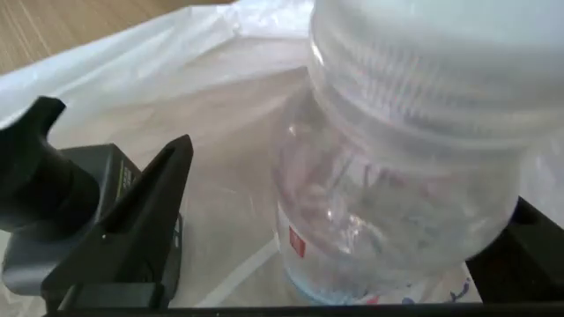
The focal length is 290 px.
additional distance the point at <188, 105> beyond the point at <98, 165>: 15.3 centimeters
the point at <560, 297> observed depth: 6.1 centimeters
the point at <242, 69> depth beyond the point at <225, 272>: 11.5 centimeters
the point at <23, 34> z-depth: 38.0 centimeters
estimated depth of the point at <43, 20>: 39.5 centimeters
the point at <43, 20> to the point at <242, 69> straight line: 31.6 centimeters
